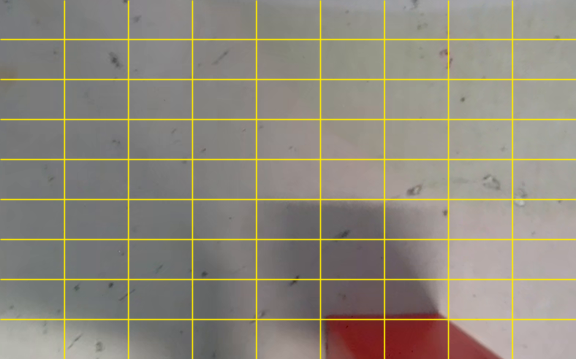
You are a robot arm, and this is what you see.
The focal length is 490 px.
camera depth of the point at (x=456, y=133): 5.5in
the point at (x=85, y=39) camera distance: 4.9in
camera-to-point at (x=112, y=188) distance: 5.0in
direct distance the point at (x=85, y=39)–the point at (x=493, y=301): 5.1in
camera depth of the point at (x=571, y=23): 5.6in
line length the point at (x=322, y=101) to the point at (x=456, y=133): 1.5in
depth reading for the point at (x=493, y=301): 5.7in
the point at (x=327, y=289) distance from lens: 5.4in
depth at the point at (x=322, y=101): 5.3in
